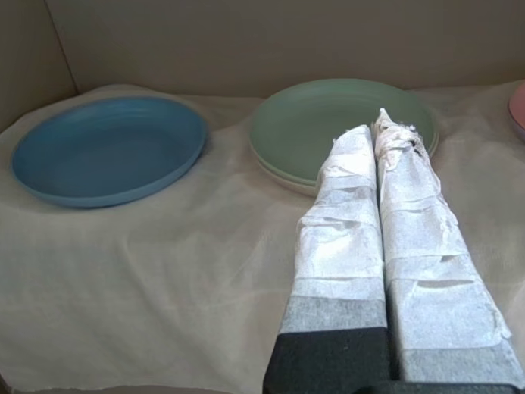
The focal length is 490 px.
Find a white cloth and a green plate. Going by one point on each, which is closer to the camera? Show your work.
White cloth: at (124, 295), depth ~ 44.9 cm
Green plate: at (306, 115), depth ~ 56.1 cm
Depths: 44.9 < 56.1
Closer: white cloth
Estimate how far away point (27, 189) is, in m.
0.463
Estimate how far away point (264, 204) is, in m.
0.450
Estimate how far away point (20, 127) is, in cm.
55.5
